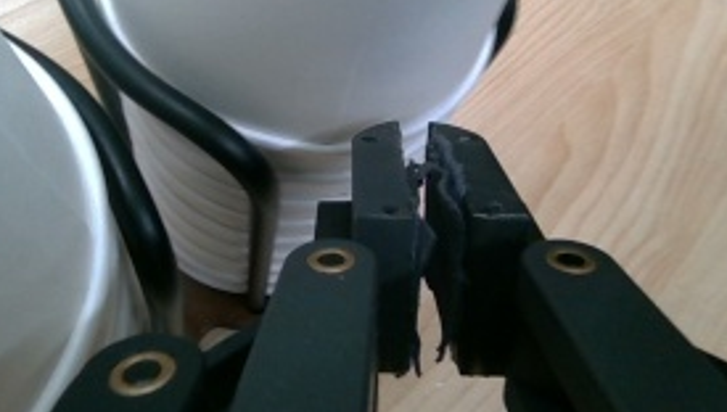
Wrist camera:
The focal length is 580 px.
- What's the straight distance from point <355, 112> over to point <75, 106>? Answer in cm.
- 4.6 cm
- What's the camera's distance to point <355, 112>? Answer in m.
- 0.098 m
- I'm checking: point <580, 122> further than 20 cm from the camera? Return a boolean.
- true
